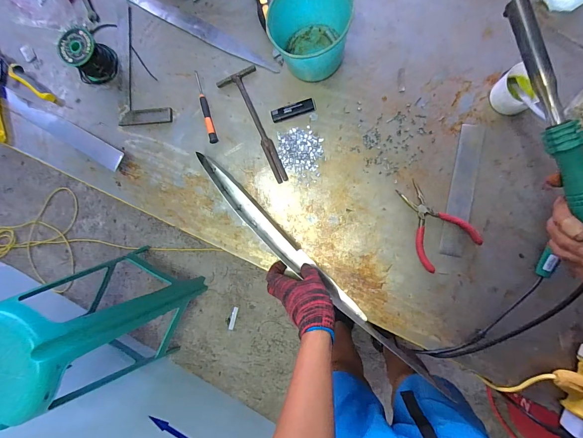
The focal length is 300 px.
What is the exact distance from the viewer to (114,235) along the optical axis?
56.97 inches

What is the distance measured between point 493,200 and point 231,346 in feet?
3.88

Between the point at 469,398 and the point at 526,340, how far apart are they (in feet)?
3.13

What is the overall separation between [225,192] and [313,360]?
0.33 metres

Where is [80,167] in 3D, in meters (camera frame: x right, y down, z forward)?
(-0.443, -0.107, 0.627)

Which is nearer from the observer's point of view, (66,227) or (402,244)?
(402,244)

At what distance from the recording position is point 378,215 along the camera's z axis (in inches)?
20.80

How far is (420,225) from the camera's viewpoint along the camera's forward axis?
51.3 centimetres

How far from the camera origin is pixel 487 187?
0.50 metres

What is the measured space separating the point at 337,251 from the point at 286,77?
13.33 inches

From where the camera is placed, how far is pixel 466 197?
1.664ft

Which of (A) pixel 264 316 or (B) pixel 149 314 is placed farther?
(A) pixel 264 316

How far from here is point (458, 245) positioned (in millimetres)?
508

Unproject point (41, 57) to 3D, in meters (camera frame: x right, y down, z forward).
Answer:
(-0.543, -0.350, 0.650)

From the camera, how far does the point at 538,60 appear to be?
10.92 inches

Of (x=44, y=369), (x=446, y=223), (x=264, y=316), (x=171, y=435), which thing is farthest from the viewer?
(x=264, y=316)

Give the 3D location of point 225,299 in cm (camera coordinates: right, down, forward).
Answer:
(-29.2, 35.8, 132.6)

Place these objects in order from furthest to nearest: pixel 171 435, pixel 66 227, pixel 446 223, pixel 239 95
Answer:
1. pixel 66 227
2. pixel 171 435
3. pixel 239 95
4. pixel 446 223

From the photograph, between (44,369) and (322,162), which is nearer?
(322,162)

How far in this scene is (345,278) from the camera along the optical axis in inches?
21.09

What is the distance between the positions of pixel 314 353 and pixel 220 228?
283 mm

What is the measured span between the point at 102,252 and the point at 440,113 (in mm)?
1562

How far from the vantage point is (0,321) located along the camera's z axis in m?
0.72
